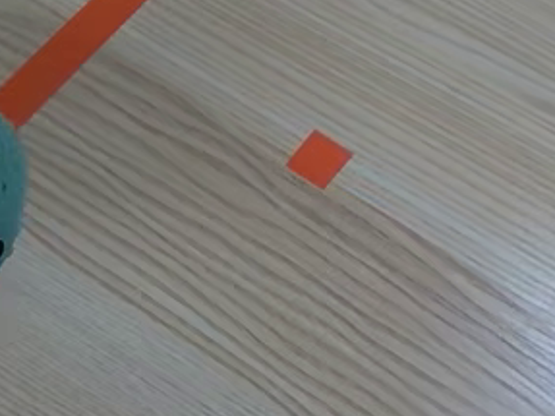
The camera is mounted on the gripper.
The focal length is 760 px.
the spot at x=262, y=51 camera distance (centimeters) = 32.5
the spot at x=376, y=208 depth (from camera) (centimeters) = 29.8
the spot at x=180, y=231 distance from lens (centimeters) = 29.8
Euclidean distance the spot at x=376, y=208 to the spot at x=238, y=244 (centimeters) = 5.4
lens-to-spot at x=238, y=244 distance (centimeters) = 29.5
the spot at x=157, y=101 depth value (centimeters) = 31.8
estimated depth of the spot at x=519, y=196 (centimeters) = 29.6
